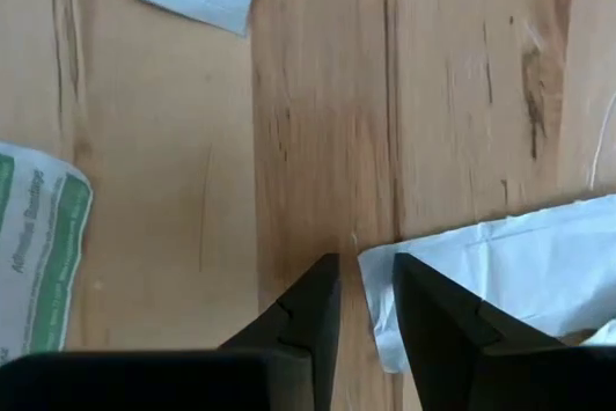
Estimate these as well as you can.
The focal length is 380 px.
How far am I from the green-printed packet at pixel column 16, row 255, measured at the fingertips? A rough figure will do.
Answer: around 9 cm
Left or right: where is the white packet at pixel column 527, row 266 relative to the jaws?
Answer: right
